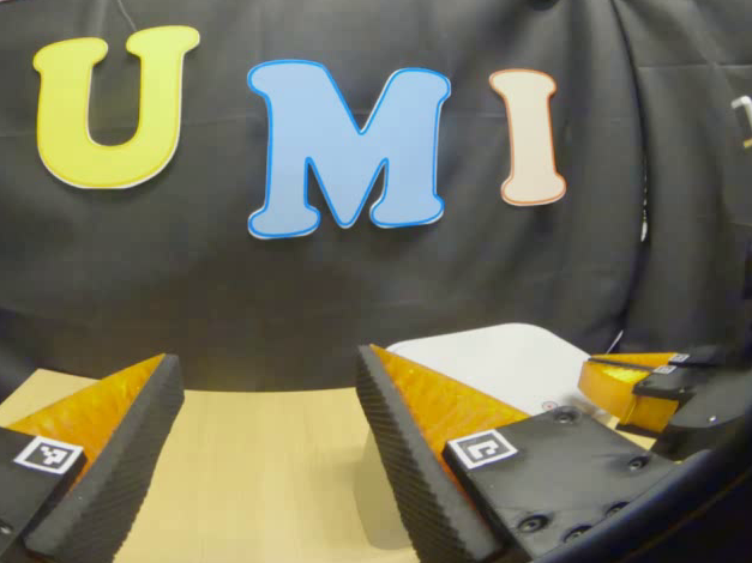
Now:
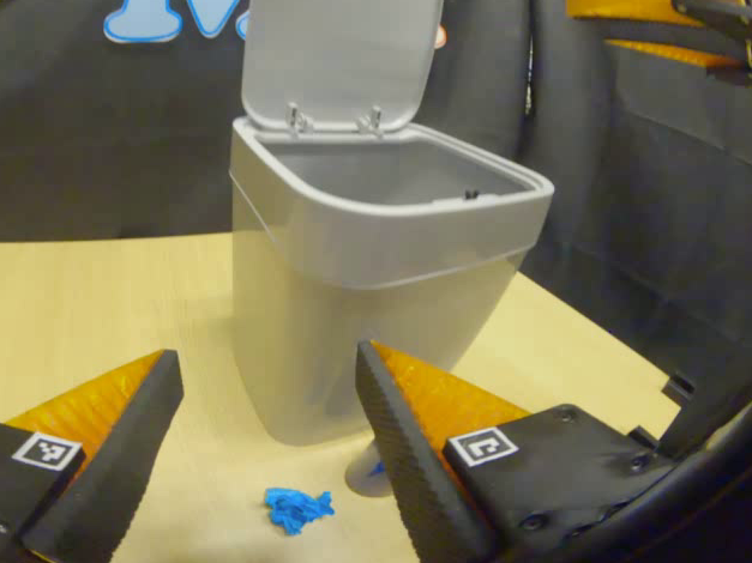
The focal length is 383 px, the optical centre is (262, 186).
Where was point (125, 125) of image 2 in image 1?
[271, 305]
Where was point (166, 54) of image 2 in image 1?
[305, 245]
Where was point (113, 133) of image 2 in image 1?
[259, 312]
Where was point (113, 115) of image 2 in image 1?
[259, 297]
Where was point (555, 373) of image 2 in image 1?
hidden
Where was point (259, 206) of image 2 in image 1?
hidden
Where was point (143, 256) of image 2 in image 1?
[282, 416]
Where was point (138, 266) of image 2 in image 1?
[277, 425]
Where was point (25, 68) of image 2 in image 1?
[174, 252]
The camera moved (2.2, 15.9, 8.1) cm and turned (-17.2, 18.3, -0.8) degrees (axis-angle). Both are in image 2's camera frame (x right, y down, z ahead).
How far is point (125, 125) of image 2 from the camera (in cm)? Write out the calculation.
Same point in image 1: (271, 305)
Lens distortion: too large to triangulate
Depth by eye ≈ 61.5 cm
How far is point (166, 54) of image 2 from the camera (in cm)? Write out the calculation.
Same point in image 1: (305, 245)
Lens distortion: too large to triangulate
Depth by eye ≈ 59.1 cm
